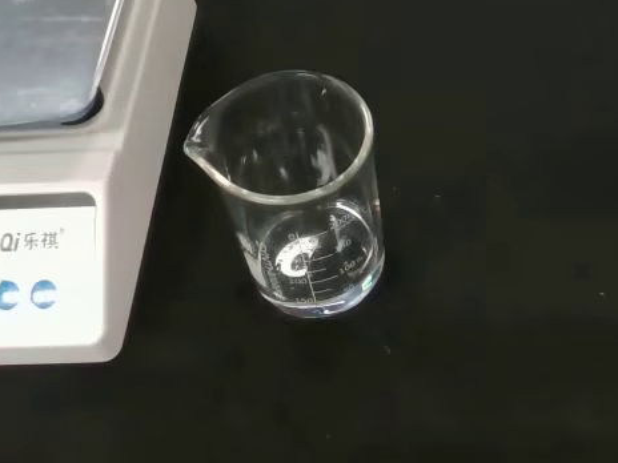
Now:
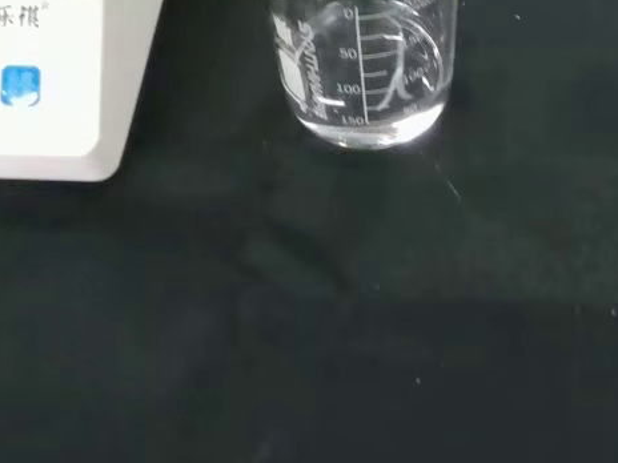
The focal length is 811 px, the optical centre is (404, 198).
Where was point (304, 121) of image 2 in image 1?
[268, 298]
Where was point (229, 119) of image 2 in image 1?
[209, 299]
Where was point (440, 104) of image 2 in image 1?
[375, 278]
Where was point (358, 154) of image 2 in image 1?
[312, 322]
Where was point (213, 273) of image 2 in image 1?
[198, 433]
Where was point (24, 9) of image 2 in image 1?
[46, 235]
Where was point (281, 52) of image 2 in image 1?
[246, 255]
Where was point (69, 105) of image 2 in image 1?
[82, 306]
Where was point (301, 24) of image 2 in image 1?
[257, 242]
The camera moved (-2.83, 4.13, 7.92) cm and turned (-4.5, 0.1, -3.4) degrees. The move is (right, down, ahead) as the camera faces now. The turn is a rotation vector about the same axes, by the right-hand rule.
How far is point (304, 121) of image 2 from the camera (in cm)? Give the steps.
Match in image 1: (268, 298)
Lens distortion: small
Corrected for the turn = (268, 298) rotated by (4.5, -0.1, 3.4) degrees = (264, 226)
Parallax in y = 226 - 121 = 105 px
Pixels from centre = 226 - 198 = 28 px
Depth = (focal length · move down - pixels from centre · move ahead) / parallax = (811 · 4.13 - 28 · 7.92) / 105 = (3349.43 - 221.76) / 105 = 3127.67 / 105 = 29.8 cm
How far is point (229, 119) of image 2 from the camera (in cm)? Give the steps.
Match in image 1: (209, 299)
Lens distortion: small
Corrected for the turn = (209, 299) rotated by (4.5, -0.1, 3.4) degrees = (205, 223)
Parallax in y = 223 - 119 = 104 px
Pixels from centre = 223 - 198 = 25 px
Depth = (focal length · move down - pixels from centre · move ahead) / parallax = (811 · 4.13 - 25 · 7.92) / 104 = (3349.43 - 198) / 104 = 3151.43 / 104 = 30.3 cm
